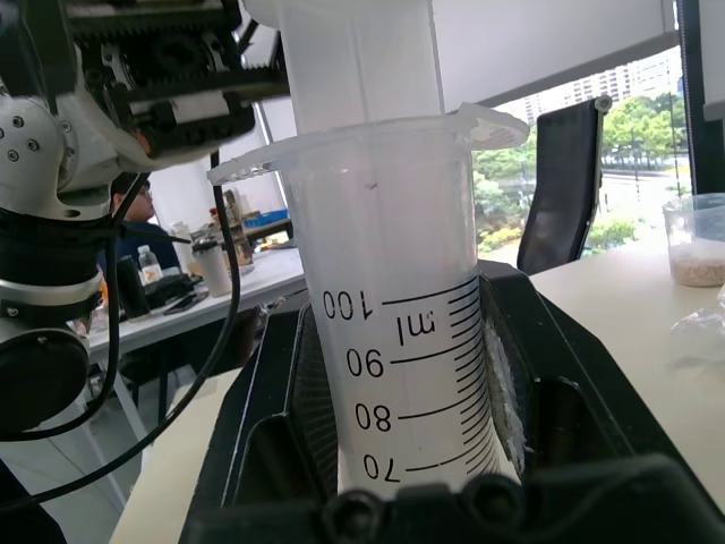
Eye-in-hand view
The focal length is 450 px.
> What is the distance between the camera and the spot at pixel x=143, y=146?
13.6 cm
> Find the distance between the spot at pixel x=289, y=373 and the camera.
6.8 cm
> Find the distance between the spot at pixel x=50, y=356 and the spot at pixel x=329, y=52.
27.3 cm
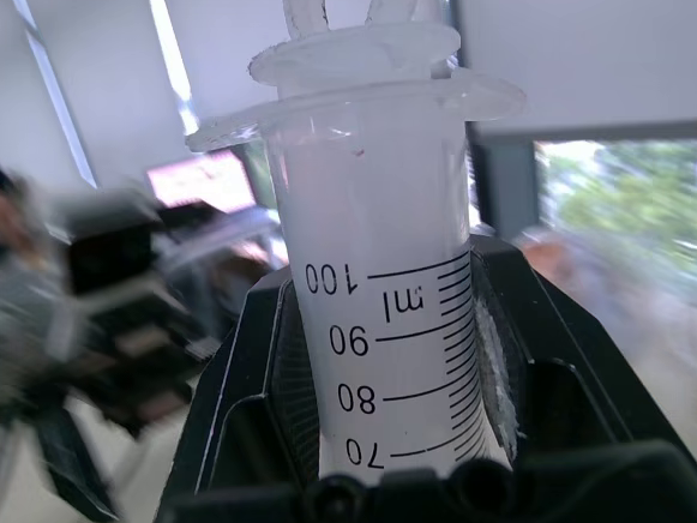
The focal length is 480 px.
> What is the distance between the camera and the spot at pixel x=521, y=323?
6.7 cm
> Find the distance between the spot at pixel x=415, y=282 and the camera.
7.4 cm
> Find the distance between the spot at pixel x=415, y=282 and the spot at pixel x=271, y=413.
2.9 cm
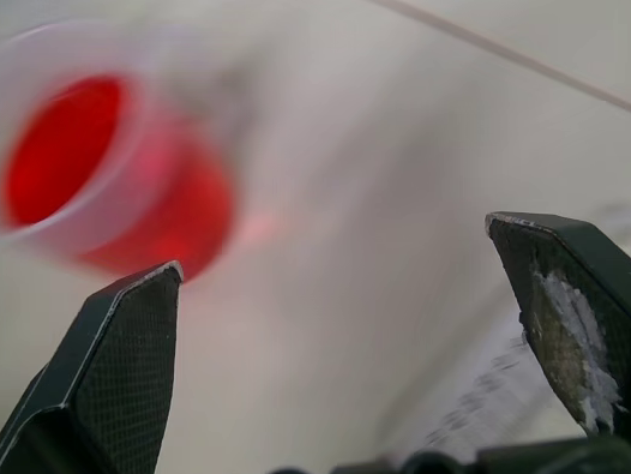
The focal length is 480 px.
> What is the distance between the camera and the spot at pixel x=601, y=414?
6.9 cm
> Find the distance between the spot at pixel x=107, y=444 and the camera.
6.3 cm
> Find the distance between the spot at pixel x=107, y=444 and the spot at pixel x=287, y=4.
25.1 cm
